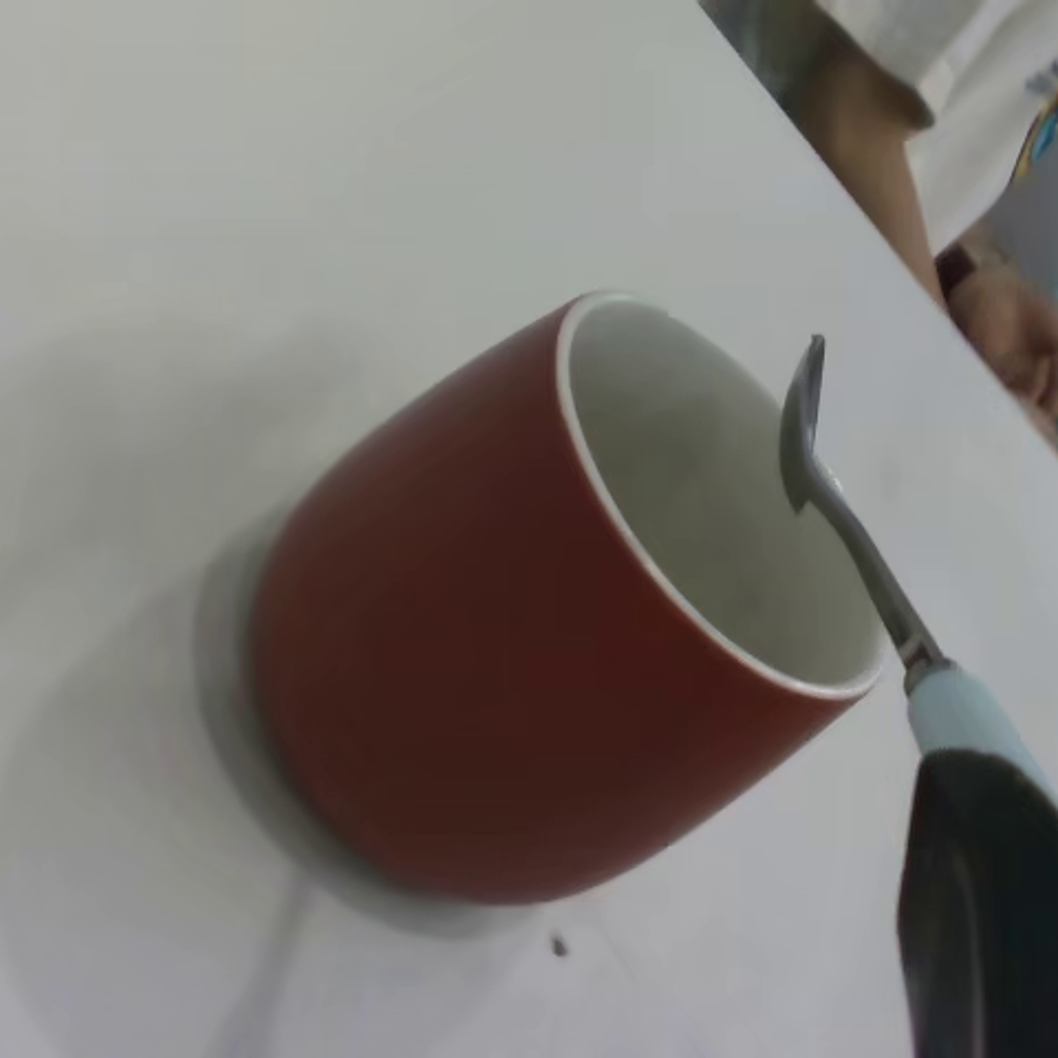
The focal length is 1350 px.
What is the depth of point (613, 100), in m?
0.544
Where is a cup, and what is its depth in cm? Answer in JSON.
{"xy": [527, 640], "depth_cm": 20.8}
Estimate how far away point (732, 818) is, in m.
0.337
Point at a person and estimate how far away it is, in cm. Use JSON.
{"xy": [968, 133], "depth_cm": 110.1}
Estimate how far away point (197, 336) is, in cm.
29.6
